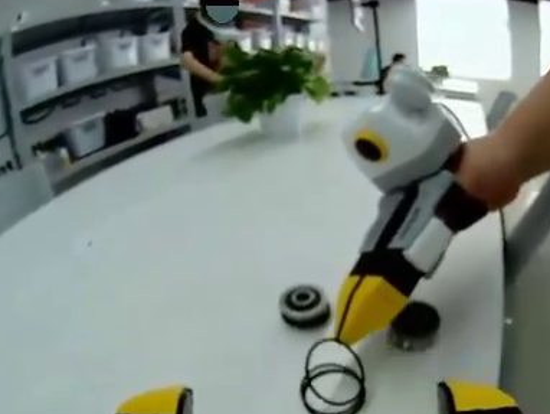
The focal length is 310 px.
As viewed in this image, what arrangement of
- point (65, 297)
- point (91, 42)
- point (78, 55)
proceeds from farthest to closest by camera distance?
point (91, 42), point (78, 55), point (65, 297)

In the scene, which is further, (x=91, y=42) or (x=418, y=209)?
(x=91, y=42)

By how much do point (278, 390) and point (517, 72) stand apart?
220.76 inches

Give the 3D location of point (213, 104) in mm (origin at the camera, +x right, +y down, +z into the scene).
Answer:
(-293, -485, 1375)

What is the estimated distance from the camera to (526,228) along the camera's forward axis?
0.868 ft

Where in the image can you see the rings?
(331,381)

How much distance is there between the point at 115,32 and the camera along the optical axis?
7.040 feet

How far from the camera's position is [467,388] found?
3.03 inches

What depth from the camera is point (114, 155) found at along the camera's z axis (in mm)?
2381

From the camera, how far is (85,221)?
0.584 metres

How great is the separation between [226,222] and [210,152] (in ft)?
1.647

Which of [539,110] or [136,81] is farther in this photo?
[136,81]

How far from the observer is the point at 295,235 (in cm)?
38.1

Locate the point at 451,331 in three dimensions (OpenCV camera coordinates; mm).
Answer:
(143, 98, 204)

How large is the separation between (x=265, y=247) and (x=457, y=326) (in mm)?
233

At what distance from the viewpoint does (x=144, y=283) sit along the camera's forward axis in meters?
0.340

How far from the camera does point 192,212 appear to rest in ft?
1.656

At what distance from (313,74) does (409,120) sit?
72.7 centimetres
